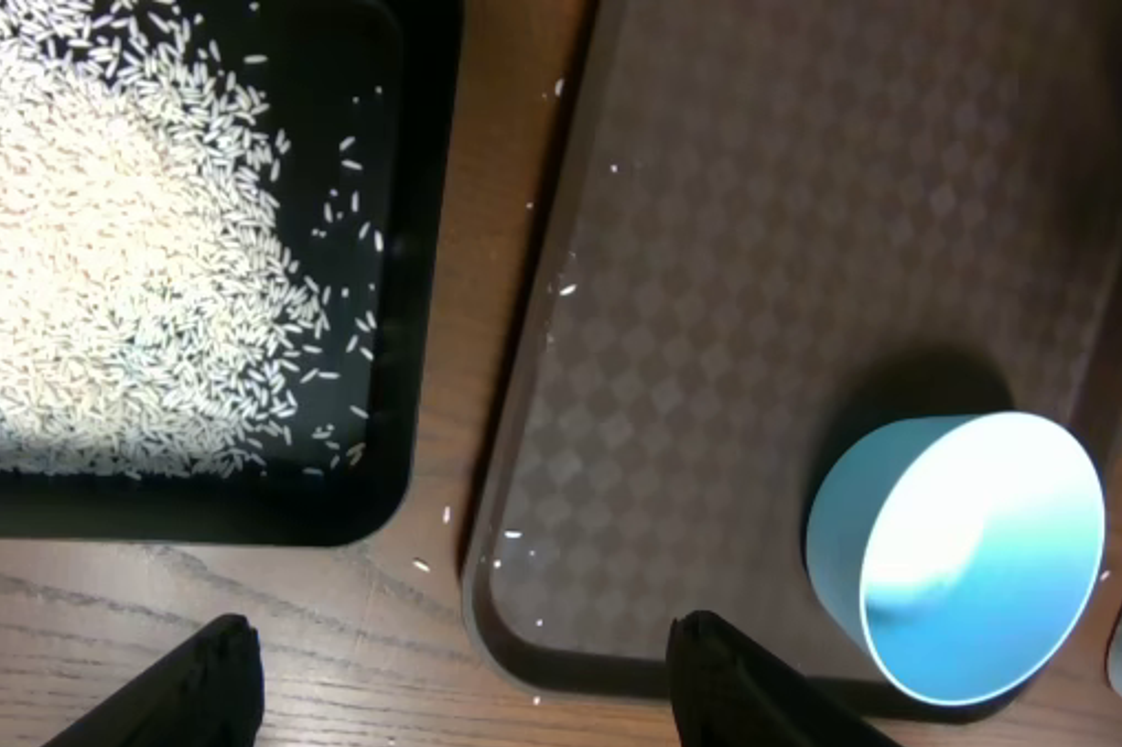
Prompt: Compared with the left side of the image, does the right side show more or less of the brown tray at x=843, y=234?
Response: more

Prompt: Which image direction, left or right, takes a centred tool toward the brown tray at x=843, y=234?
Response: right

Prompt: Within the frame, could more equal-width items be lined up side by side to the left of the pale whitish cup than to its right?
Response: yes

